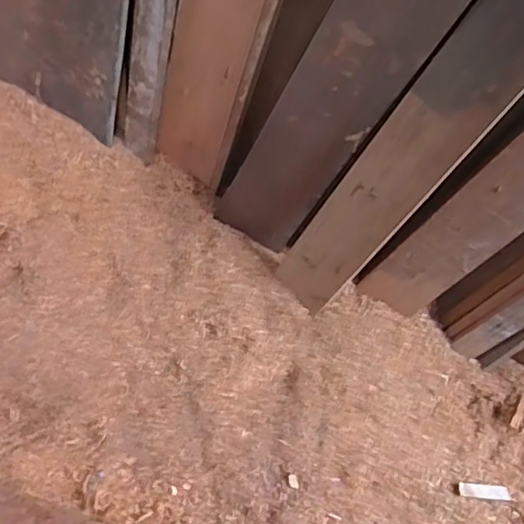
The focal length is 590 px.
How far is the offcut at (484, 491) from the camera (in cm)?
100.7
